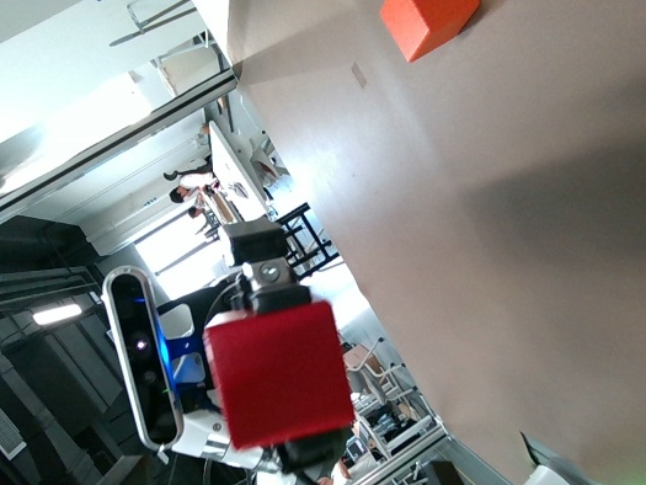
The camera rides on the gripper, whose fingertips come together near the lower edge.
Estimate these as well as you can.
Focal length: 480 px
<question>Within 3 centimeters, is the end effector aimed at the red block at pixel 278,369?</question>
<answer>yes</answer>
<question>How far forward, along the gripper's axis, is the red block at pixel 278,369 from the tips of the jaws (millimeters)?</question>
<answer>106 millimeters</answer>
